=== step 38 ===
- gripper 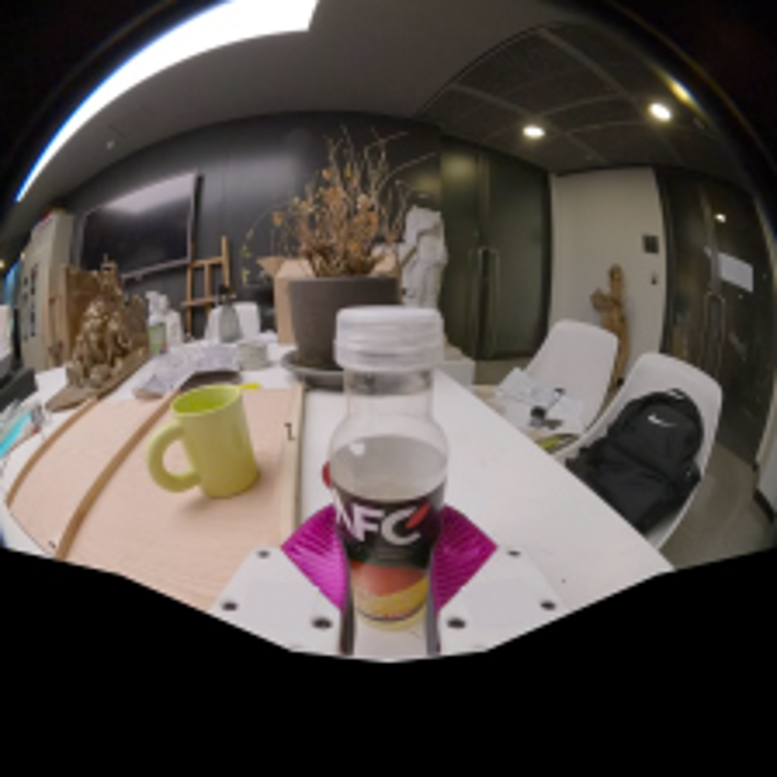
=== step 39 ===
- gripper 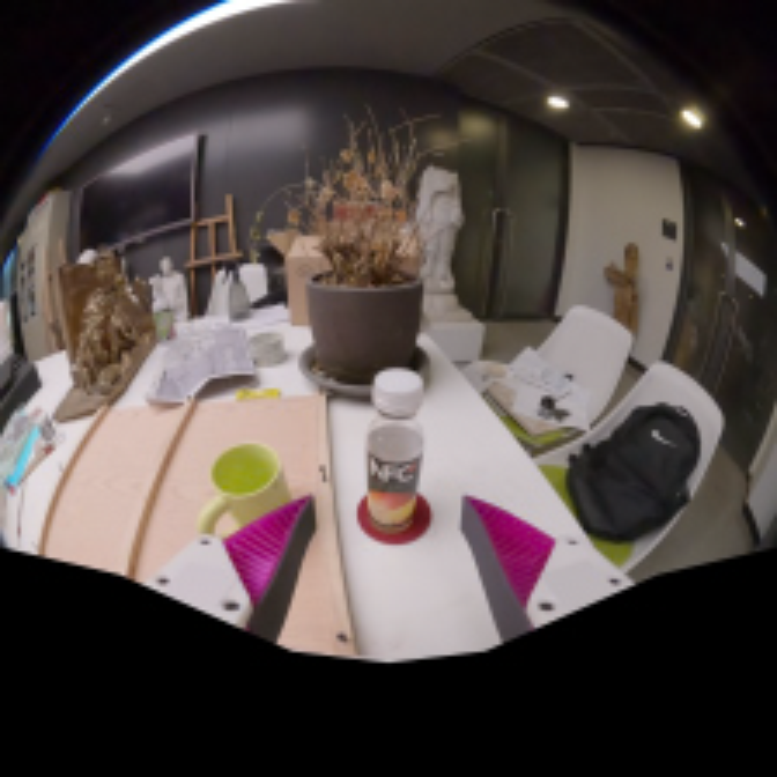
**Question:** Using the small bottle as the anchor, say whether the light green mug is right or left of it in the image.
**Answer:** left

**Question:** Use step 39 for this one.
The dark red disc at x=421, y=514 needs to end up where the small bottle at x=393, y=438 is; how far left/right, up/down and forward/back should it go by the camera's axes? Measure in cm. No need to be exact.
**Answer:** 4 cm to the left / 11 cm up / 9 cm back

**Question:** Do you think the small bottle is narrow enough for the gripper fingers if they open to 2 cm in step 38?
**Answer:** no

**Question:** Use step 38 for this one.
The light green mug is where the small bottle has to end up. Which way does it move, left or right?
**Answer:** left

